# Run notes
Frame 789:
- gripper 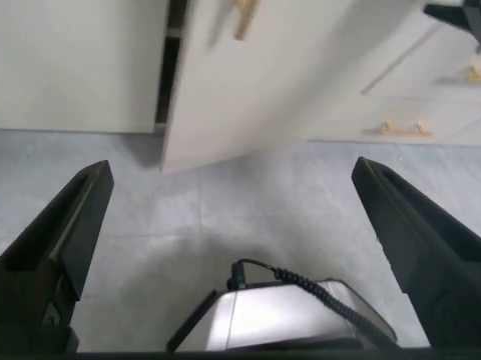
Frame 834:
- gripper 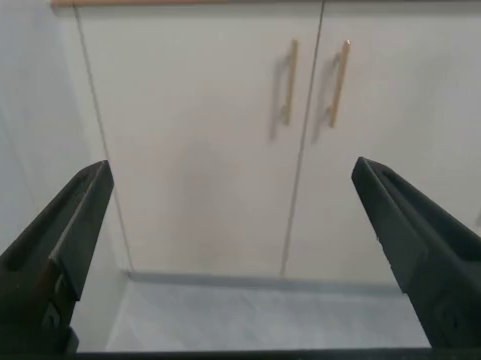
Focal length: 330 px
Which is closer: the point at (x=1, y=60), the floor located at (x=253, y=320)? the point at (x=1, y=60)
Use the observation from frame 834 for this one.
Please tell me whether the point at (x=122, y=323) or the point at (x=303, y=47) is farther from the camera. the point at (x=122, y=323)
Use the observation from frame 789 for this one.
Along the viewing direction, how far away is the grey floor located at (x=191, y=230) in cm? roughly 80.6 cm
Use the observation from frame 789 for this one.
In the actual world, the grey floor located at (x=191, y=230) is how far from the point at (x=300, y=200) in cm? roughly 31.8 cm
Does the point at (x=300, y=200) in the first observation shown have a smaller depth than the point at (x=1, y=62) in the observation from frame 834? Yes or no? no
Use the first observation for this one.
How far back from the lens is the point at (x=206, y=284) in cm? roughly 76.6 cm
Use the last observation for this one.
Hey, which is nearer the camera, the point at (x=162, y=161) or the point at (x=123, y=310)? the point at (x=162, y=161)
